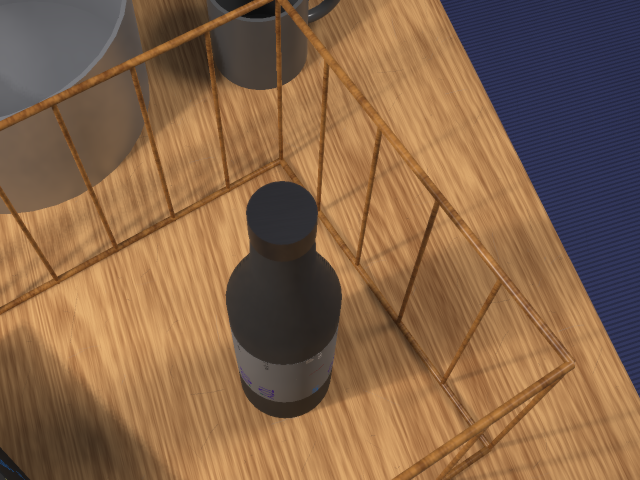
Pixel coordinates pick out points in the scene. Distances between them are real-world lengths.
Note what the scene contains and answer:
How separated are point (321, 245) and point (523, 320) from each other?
0.490 feet

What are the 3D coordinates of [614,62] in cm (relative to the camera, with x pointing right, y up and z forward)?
(62.1, 37.5, 180.0)

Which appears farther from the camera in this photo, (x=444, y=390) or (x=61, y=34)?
(x=61, y=34)

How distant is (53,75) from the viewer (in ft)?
2.156

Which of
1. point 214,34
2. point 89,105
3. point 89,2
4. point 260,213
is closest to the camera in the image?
point 260,213

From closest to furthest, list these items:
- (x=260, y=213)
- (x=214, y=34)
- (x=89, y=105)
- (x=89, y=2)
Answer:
(x=260, y=213) → (x=89, y=105) → (x=214, y=34) → (x=89, y=2)

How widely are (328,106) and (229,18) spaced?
0.204 meters

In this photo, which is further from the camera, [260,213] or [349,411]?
[349,411]

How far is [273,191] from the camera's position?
36.0 cm

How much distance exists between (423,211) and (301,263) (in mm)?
261

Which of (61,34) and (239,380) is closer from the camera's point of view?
(239,380)

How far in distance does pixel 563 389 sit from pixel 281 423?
0.616ft

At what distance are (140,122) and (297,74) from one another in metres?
0.128

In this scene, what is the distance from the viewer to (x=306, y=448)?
0.544 m

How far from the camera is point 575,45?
1.816 meters

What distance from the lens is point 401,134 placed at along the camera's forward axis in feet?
2.126

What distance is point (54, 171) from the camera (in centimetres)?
57.7

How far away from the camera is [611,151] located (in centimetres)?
170.4

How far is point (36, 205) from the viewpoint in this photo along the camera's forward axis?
23.82 inches

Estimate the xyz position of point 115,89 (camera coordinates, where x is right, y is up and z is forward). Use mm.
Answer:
(-136, 100, 567)

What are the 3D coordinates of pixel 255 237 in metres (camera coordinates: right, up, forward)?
(-0.027, 0.001, 0.354)

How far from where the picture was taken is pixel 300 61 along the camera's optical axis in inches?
25.93

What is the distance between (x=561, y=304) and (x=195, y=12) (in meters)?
0.368
